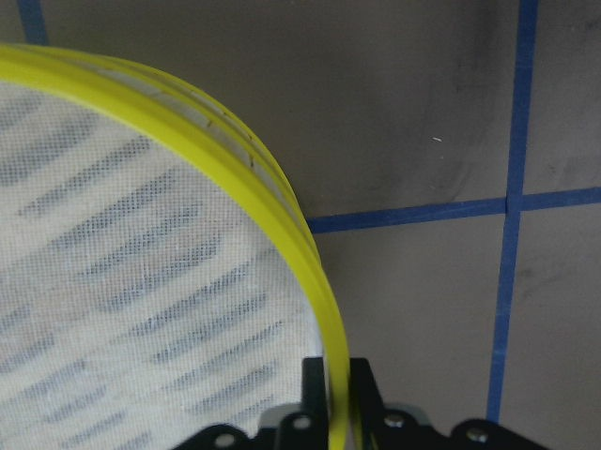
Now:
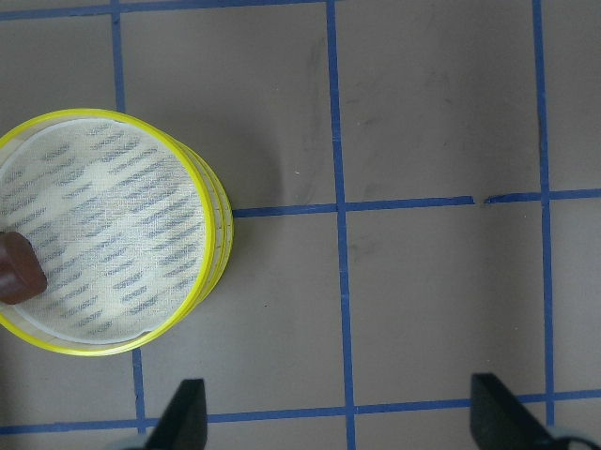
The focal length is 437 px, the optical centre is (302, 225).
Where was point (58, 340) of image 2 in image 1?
out of view
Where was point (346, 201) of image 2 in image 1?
[526, 192]
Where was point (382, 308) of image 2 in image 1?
[556, 363]
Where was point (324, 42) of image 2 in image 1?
out of view
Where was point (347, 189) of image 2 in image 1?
[530, 170]
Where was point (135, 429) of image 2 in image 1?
out of view
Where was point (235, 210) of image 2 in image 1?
[311, 221]
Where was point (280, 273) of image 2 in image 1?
[392, 325]
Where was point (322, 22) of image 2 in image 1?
out of view
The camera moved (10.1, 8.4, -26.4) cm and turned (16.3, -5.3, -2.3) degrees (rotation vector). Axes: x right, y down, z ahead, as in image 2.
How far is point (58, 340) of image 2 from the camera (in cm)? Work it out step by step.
Same point in image 1: out of view, so can't triangulate
Depth by eye ≈ 39.7 cm
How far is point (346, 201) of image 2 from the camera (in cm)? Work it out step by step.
Same point in image 1: (526, 192)
Lens distortion: small
Without the rotation = (526, 192) rotated by (-16.3, 5.3, 2.3) degrees = (585, 330)
Parallax in x = 585 - 346 = 239 px
Pixels from centre = 585 - 302 = 283 px
Depth = (focal length · move right - pixels from centre · move ahead) / parallax = (437 · 10.1 - 283 · (-26.4)) / 239 = (4413.7 - (-7471.2)) / 239 = 11884.9 / 239 = 49.7 cm
